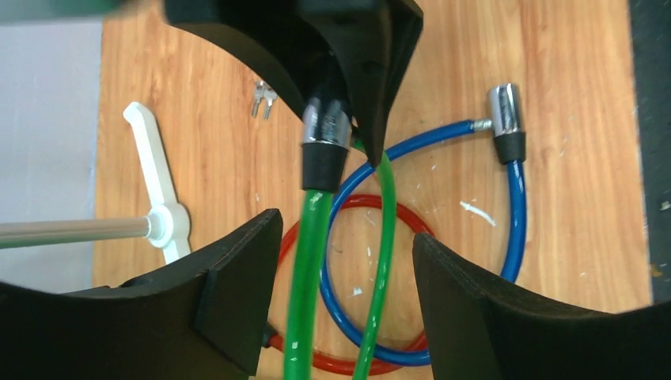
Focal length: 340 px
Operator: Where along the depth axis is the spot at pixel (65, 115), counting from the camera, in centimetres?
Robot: approx. 53.4 centimetres
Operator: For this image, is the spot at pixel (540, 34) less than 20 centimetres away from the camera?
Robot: no
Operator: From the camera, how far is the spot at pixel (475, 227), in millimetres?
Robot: approx. 288 millimetres
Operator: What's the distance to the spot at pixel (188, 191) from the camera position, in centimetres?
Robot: approx. 45.6 centimetres
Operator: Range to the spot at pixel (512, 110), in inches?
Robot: approx. 10.2 inches
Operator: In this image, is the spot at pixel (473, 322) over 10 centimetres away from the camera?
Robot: no
